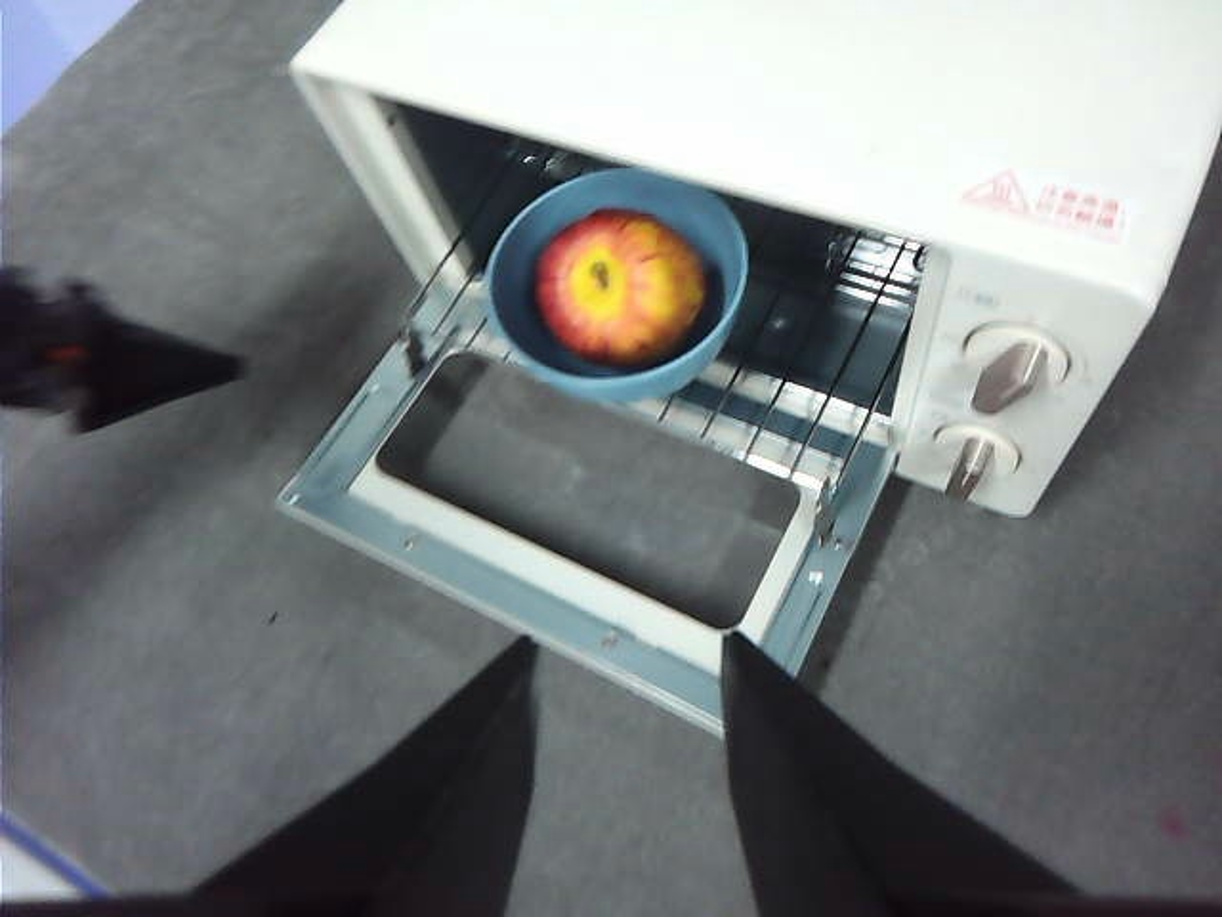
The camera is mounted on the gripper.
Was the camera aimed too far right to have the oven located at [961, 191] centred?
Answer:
no
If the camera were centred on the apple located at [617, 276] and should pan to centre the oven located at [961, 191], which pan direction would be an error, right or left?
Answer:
left
